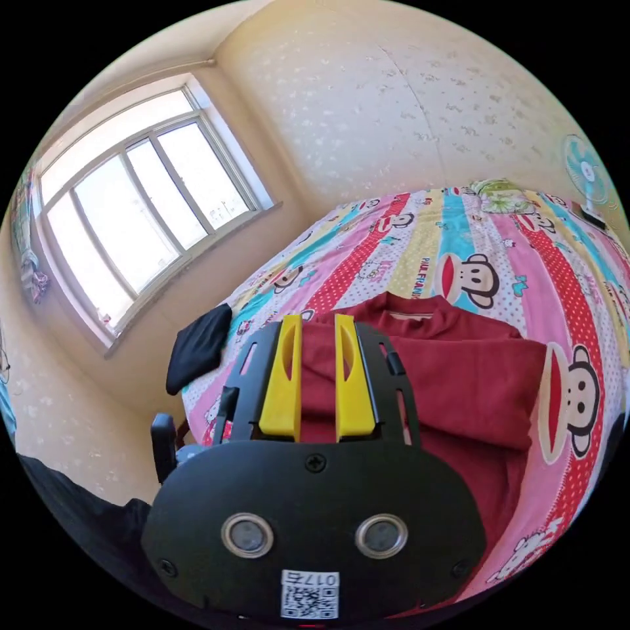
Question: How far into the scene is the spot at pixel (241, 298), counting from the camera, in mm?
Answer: 834 millimeters.

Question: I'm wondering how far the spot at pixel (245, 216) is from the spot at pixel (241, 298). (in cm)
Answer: 114.3 centimeters.

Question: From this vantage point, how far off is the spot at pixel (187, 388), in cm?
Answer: 53.4 centimeters.

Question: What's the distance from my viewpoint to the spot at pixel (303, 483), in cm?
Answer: 3.9 centimeters.

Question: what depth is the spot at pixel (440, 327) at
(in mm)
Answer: 302 millimeters.

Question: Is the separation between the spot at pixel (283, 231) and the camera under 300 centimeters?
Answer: Yes.

